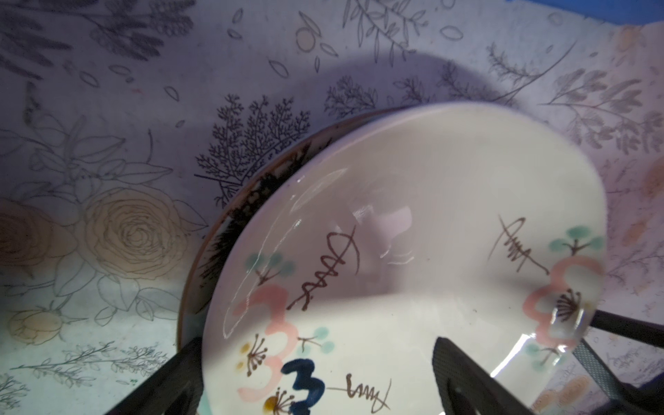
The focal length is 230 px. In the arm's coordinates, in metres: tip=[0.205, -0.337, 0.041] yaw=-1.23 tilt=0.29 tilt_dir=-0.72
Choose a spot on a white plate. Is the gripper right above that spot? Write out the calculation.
White plate: at (434, 231)
Going straight down, the gripper lands at: (312, 324)
Gap right in the picture: about 0.060 m
Gap up in the picture: about 0.037 m
Picture right, in the arm's axes = (cos(yaw), sin(yaw)) = (cos(-1.23), sin(-1.23)) = (0.334, -0.942)
Picture up, in the arm's axes = (-sin(yaw), cos(yaw)) = (0.942, 0.334)
Move = gap right * picture right + gap up * picture up = 0.060 * (0.334, -0.942) + 0.037 * (0.942, 0.334) = (0.055, -0.044) m
Goal = tip + move = (0.205, -0.337) + (0.055, -0.044) = (0.260, -0.381) m
Length of the move = sqrt(0.055^2 + (-0.044)^2) = 0.070 m
Lined up (within 0.02 m)? 0.070 >= 0.02, so no
